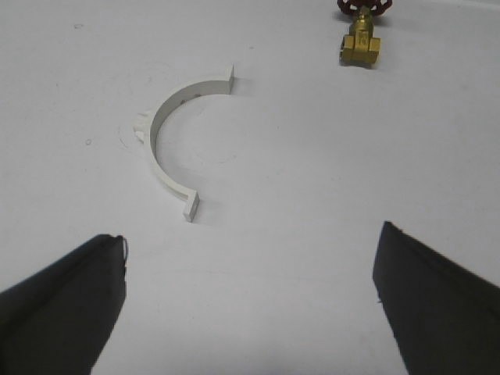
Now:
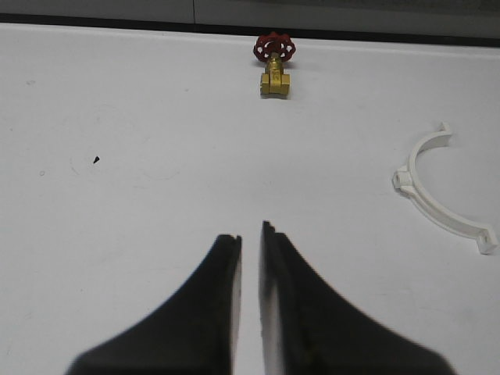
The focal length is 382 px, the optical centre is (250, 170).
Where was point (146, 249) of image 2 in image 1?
[194, 247]
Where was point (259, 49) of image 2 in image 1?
[345, 0]
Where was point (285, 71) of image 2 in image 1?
[375, 32]
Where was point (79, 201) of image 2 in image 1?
[126, 181]
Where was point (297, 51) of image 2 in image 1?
[393, 6]
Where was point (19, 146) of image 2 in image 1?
[65, 107]
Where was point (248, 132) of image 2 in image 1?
[319, 111]
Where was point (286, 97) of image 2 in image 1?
[371, 66]
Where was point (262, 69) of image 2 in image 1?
[346, 26]
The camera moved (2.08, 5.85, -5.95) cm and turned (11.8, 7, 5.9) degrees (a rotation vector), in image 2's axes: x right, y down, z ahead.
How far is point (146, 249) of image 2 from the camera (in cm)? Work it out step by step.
Match in image 1: (194, 247)
Lens distortion: small
Corrected for the turn = (194, 247) rotated by (-11.8, -7, -5.9) degrees = (153, 346)
Shift in y = 346 − 249 = 97 px
Pixels from centre = 346 − 170 = 176 px
Depth = (focal length × move down − pixels from centre × move ahead) / shift = (382 × 5.85 − 176 × (-5.95)) / 97 = (2234.7 − (-1047.2)) / 97 = 3281.9 / 97 = 33.8 cm
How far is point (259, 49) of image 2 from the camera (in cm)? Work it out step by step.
Match in image 1: (345, 0)
Lens distortion: small
Corrected for the turn = (345, 0) rotated by (-11.8, -7, -5.9) degrees = (280, 84)
Shift in y = 84 − 49 = 35 px
Pixels from centre = 84 − 170 = -86 px
Depth = (focal length × move down − pixels from centre × move ahead) / shift = (382 × 5.85 − (-86) × (-5.95)) / 35 = (2234.7 − 511.7) / 35 = 1723 / 35 = 49.2 cm
